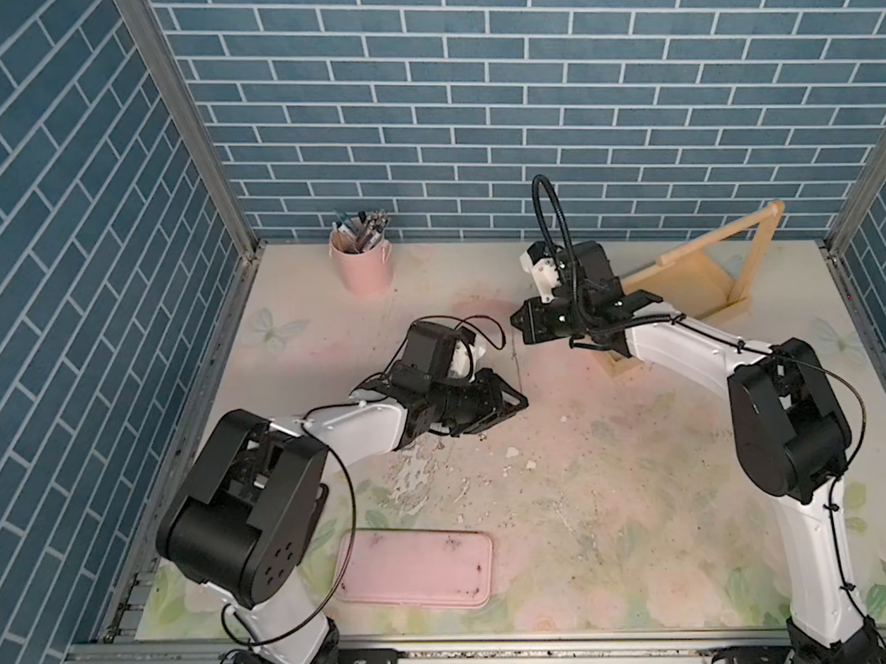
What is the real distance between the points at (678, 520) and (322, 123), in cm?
85.5
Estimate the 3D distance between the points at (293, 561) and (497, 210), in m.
0.818
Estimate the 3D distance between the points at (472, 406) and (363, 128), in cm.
54.2
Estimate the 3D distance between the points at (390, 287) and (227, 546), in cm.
73.1
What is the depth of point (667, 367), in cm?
70.3
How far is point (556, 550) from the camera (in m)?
0.859
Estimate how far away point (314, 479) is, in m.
0.494
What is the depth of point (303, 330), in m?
1.099
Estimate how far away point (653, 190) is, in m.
1.172
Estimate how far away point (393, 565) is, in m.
0.819
